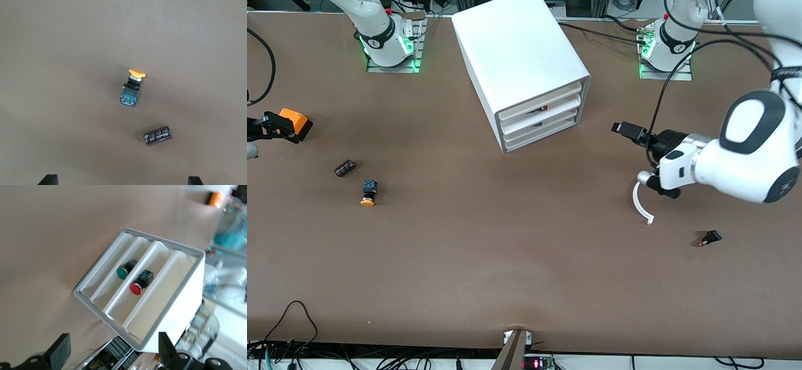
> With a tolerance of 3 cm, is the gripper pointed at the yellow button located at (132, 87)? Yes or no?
no
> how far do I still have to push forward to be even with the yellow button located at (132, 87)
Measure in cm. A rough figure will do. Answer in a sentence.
To be level with the yellow button located at (132, 87), the gripper must still advance 33 cm.
